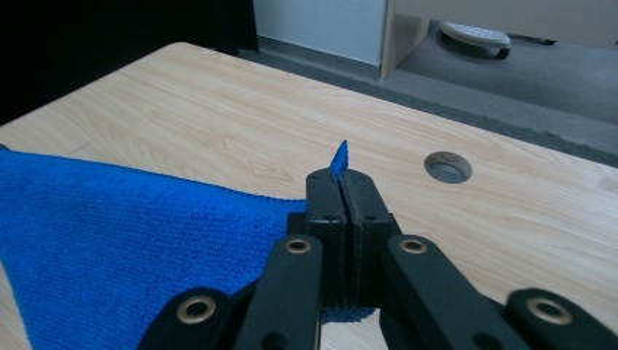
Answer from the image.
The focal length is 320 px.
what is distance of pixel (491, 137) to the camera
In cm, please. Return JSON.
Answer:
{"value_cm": 37.0}
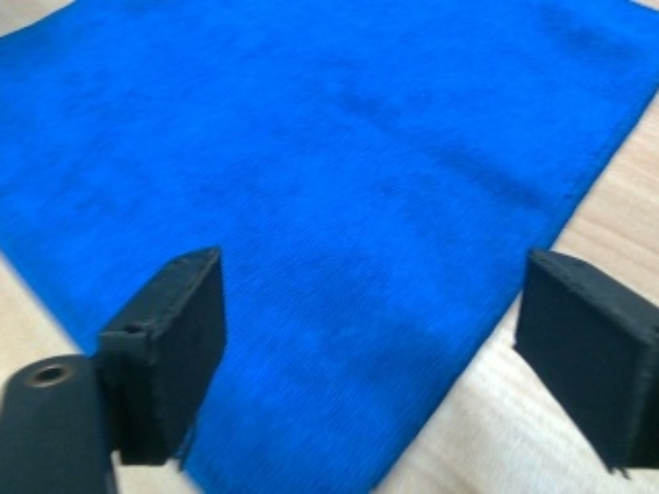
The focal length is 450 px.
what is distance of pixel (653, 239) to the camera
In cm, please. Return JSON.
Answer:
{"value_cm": 16.3}
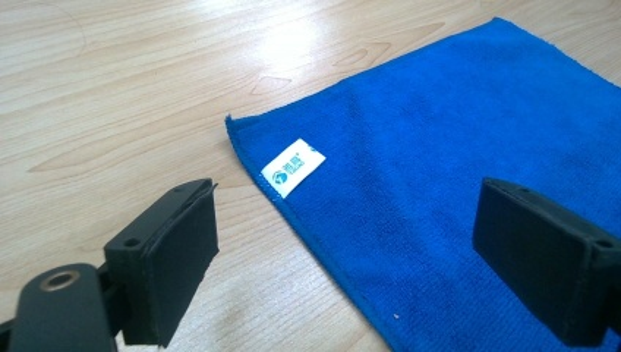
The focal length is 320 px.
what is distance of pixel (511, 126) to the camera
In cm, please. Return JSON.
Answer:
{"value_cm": 22.1}
